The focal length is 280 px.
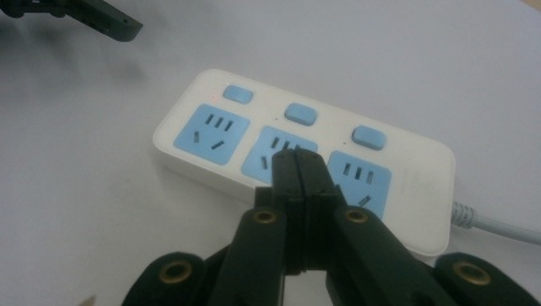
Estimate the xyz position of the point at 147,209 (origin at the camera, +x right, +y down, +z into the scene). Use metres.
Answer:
(-0.073, 0.033, 0.165)

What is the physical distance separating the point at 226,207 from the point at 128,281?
0.06 meters

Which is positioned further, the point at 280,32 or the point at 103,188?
the point at 280,32

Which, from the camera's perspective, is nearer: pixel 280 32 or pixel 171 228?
pixel 171 228

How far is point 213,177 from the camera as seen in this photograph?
0.15 m

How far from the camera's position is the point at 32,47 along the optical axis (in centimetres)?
22.7

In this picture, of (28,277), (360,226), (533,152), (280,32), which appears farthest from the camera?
(280,32)

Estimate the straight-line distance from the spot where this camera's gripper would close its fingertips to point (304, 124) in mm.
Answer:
58

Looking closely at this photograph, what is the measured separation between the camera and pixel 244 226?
0.07m

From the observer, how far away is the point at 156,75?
21.7 cm

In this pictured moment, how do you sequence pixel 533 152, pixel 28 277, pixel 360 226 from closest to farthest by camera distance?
pixel 360 226 → pixel 28 277 → pixel 533 152

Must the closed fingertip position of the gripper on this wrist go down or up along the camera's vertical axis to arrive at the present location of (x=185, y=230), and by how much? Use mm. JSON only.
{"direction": "down", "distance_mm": 36}

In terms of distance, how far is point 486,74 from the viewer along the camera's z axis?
22.9cm

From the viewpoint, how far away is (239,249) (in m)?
0.06

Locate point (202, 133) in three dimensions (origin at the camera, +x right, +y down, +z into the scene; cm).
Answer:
(-3.8, -1.2, 15.8)

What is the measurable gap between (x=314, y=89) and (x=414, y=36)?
11.7cm

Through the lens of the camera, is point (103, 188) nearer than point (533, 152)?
Yes

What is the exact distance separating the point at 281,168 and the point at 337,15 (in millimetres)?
221

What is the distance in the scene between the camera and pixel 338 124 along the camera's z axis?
0.540 ft

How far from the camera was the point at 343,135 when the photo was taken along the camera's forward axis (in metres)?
0.16

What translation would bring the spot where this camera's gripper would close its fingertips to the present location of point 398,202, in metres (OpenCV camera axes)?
(0.057, 0.017, 0.029)

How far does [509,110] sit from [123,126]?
0.29m

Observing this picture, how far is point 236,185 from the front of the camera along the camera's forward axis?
0.15 meters

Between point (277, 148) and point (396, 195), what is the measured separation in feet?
0.22

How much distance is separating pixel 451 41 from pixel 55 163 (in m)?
0.33

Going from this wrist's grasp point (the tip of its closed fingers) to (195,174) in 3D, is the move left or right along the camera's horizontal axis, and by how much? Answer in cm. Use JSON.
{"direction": "left", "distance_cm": 5.1}

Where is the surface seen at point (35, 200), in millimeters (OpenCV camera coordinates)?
(-141, 28, 165)
